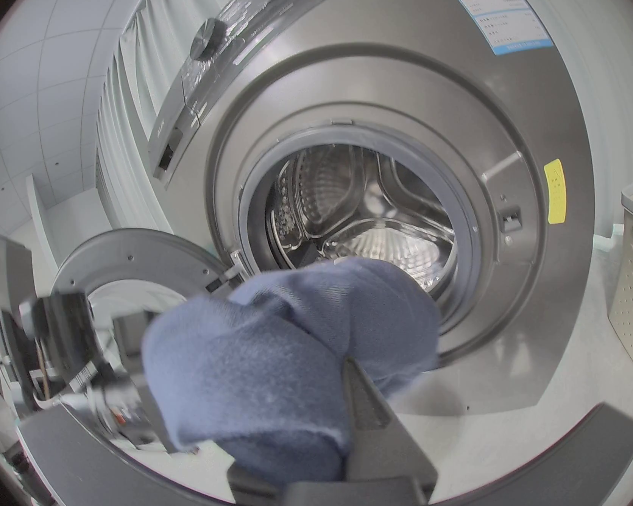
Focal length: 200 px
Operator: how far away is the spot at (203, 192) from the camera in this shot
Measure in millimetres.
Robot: 283 millimetres
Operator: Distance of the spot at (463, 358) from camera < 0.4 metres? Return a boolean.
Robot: true
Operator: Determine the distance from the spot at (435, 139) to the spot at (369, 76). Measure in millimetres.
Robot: 77 millimetres
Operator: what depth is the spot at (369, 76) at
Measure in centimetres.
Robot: 12.5 centimetres
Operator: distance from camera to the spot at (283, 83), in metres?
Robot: 0.157 metres
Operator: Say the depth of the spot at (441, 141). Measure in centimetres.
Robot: 13.0 centimetres
